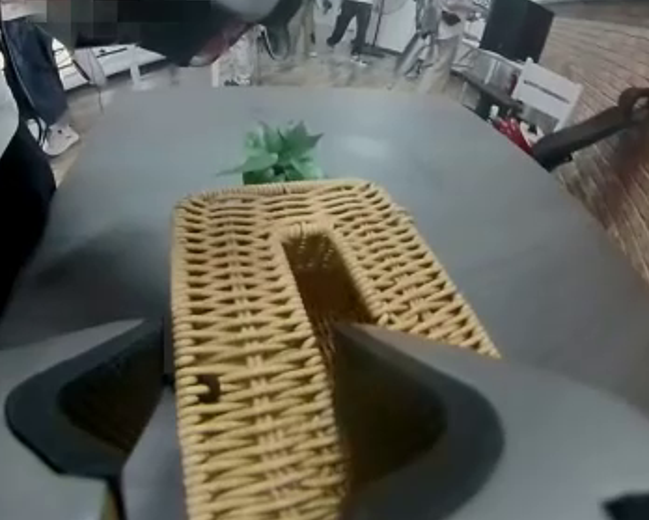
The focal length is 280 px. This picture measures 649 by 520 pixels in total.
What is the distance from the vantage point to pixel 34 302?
0.156 meters

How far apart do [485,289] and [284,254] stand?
23.1 centimetres

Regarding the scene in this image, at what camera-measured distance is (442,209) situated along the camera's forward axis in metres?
0.338

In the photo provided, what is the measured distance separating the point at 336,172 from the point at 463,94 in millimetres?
3268

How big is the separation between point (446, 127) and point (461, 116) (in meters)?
0.114

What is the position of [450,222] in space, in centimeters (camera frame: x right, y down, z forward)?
(14.5, -3.8, 32.5)

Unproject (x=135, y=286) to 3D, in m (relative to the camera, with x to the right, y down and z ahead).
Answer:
(-0.147, 0.028, 0.195)

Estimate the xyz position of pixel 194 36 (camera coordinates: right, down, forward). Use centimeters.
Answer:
(-6.4, -11.8, 10.7)

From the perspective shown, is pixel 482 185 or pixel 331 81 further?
pixel 331 81

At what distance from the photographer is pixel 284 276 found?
0.380 feet

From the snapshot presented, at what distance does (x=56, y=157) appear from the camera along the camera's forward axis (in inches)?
47.73

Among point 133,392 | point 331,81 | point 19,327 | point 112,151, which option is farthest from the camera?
point 331,81

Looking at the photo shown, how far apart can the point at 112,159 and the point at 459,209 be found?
1.442 ft

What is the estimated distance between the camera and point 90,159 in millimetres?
259

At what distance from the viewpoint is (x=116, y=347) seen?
6.5 centimetres

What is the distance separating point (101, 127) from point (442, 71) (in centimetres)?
258.6

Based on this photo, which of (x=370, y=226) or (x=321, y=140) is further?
(x=321, y=140)

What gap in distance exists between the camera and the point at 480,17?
1.633m

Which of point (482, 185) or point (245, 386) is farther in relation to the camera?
point (482, 185)

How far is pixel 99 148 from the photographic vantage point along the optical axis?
0.274m

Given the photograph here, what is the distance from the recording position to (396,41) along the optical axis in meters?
3.570

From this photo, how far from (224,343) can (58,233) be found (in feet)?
0.796

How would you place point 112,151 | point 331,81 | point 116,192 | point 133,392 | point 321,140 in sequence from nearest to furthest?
point 133,392, point 116,192, point 112,151, point 321,140, point 331,81
